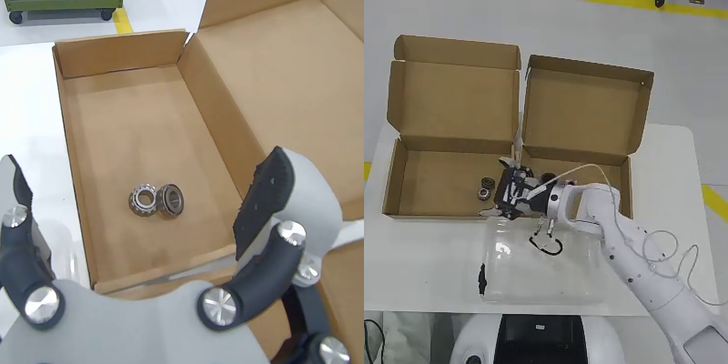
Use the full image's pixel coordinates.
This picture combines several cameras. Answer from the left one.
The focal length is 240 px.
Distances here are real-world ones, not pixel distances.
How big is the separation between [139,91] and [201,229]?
0.223 m

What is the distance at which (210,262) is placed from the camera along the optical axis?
22.8 cm

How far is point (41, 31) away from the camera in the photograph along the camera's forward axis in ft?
3.492

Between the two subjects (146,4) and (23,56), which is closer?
(23,56)

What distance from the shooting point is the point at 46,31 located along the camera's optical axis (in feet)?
3.525

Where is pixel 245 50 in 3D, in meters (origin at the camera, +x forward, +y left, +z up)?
(0.329, -0.093, 0.189)

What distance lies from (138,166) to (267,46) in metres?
0.253

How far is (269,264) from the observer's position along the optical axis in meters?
0.078

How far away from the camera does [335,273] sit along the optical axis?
0.778ft

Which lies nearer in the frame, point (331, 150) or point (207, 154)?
point (331, 150)

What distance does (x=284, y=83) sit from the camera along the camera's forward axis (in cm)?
31.2

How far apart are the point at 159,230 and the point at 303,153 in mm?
187

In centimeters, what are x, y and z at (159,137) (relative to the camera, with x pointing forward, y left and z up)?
(33.3, 3.3, 6.3)

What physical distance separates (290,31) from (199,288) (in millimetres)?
400

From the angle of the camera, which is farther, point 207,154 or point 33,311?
point 207,154

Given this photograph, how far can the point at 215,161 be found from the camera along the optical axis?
0.340 meters

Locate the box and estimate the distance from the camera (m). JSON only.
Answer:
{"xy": [130, 115], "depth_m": 0.334}

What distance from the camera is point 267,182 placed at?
0.104m
